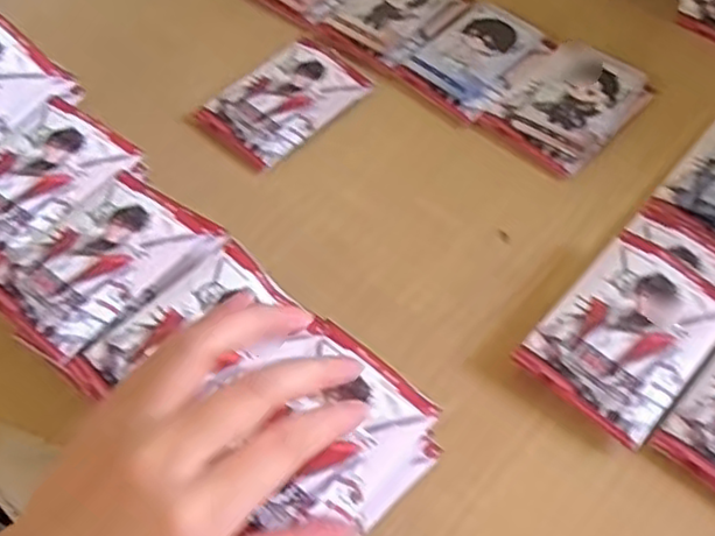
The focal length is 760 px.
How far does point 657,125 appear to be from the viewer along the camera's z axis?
50.1 cm

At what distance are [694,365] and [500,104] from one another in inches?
8.49

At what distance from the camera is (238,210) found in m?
0.476

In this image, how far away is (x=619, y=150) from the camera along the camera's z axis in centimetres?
48.6

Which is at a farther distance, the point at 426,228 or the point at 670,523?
the point at 426,228

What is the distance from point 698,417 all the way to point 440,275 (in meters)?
0.155

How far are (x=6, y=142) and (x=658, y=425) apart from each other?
39.6cm

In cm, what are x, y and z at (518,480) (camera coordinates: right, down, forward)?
(7.9, 10.4, 37.4)

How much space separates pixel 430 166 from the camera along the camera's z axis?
490 millimetres

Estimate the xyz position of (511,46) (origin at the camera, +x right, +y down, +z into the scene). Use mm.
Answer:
(106, -153, 525)

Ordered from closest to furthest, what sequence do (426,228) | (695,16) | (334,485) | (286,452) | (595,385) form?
(286,452)
(334,485)
(595,385)
(426,228)
(695,16)

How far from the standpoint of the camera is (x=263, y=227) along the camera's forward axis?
0.469 metres

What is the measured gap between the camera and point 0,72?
1.495 feet

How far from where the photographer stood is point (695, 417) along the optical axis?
1.239 ft

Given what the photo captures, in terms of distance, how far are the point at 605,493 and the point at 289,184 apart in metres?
0.260

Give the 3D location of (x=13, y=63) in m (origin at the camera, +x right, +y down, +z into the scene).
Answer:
(-0.207, -0.123, 0.459)

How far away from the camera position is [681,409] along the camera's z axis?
38.1cm

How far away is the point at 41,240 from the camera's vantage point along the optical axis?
0.413 m

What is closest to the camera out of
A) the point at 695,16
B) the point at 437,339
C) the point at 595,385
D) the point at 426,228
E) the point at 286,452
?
the point at 286,452

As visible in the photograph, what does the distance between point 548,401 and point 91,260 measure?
250mm

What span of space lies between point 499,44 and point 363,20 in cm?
10.2

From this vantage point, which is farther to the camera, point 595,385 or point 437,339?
point 437,339

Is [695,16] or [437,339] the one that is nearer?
[437,339]
